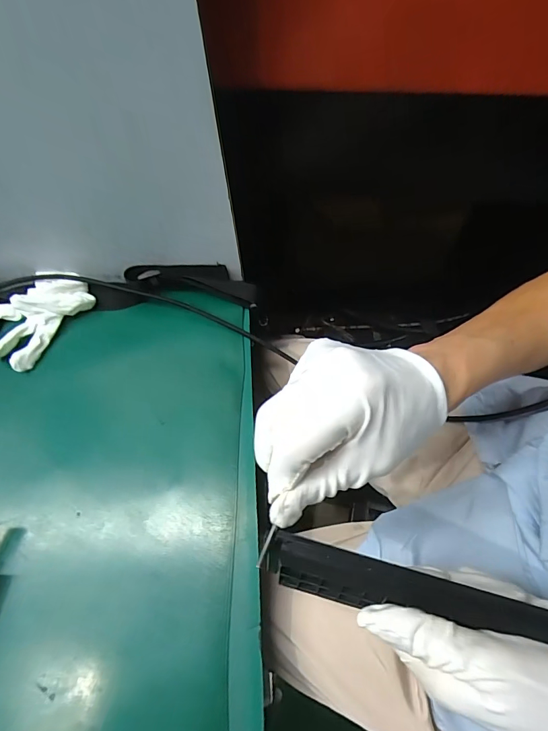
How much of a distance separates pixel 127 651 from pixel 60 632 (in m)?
0.060

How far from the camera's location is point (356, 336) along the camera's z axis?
1.113 m

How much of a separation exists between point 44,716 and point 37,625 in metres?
0.066

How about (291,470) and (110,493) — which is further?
(110,493)

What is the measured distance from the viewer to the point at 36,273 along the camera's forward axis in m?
0.476

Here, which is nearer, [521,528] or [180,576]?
[521,528]

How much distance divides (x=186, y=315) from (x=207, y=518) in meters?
0.232

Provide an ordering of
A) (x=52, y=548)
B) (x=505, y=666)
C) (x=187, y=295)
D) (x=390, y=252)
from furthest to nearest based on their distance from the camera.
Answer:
(x=390, y=252)
(x=187, y=295)
(x=52, y=548)
(x=505, y=666)

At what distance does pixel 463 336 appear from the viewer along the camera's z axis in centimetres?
26.2

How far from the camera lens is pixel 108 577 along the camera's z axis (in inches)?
14.19

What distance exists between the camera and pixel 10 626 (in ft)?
1.140

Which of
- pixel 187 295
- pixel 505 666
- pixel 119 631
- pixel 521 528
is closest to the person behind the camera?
pixel 505 666

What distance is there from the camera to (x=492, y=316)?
0.893 ft

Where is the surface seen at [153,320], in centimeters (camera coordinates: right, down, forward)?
(-13.8, -5.1, 47.9)

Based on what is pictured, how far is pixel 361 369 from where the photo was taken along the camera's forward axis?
203mm

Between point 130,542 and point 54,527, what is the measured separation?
7.3 centimetres

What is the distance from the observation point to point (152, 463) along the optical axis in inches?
15.90

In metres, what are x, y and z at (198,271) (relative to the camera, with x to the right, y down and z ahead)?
(-0.084, -0.107, 0.470)

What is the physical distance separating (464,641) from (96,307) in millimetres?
470

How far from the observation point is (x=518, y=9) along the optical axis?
0.359 metres

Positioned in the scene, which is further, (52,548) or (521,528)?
(52,548)

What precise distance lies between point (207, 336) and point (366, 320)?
2.366ft

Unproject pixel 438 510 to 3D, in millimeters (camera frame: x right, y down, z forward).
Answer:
(147, 129, 335)
